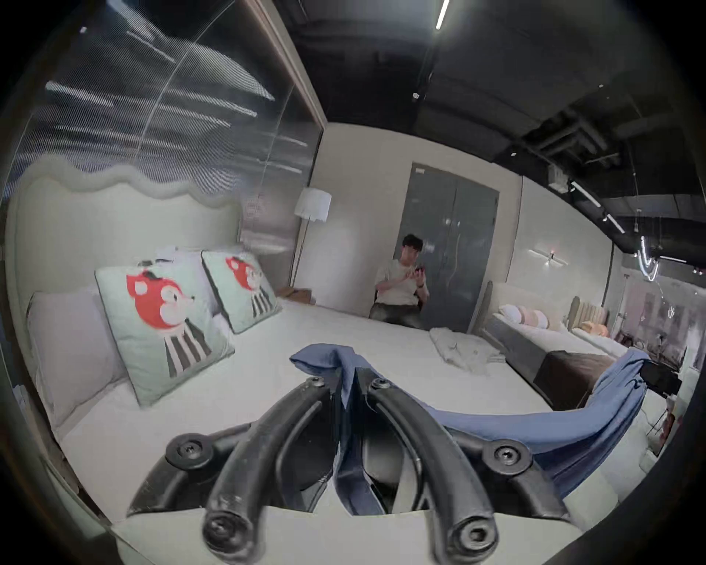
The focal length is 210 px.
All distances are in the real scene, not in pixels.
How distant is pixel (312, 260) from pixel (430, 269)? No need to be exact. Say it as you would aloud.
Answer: six feet
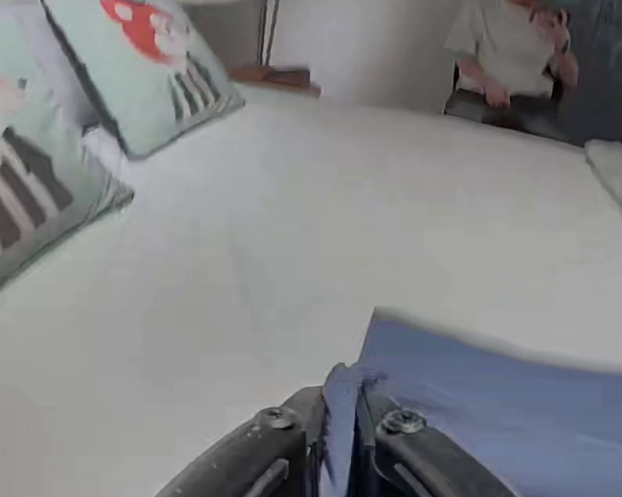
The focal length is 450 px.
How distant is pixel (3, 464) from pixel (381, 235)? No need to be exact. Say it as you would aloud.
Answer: two feet
